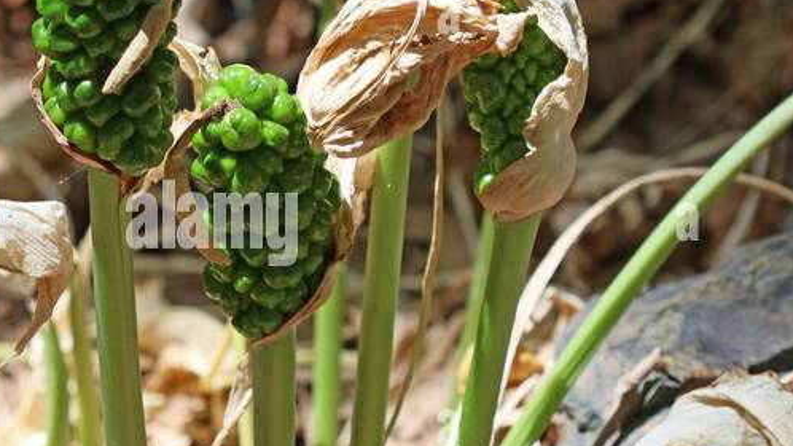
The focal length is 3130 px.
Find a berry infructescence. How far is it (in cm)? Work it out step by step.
Pixel: (252, 179)
Edges: (253, 69), (271, 333)
Size in the image = sqrt((271 - 253)**2 + (333 - 69)**2) = 265 px
Real size ~ 4.8 cm
Depth = focal length * real size / size in the image = 3130 * 4.8 / 265 = 56.7 cm
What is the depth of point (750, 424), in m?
0.551
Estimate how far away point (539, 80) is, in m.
0.593
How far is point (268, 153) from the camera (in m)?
0.561
